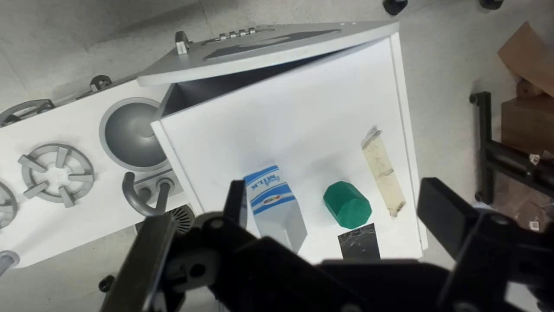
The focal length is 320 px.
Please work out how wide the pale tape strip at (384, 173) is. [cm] 2.6 cm
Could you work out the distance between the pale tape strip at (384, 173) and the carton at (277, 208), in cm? 17.1 cm
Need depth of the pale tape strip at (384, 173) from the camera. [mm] 379 mm
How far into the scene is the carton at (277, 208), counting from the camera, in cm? 26.9 cm
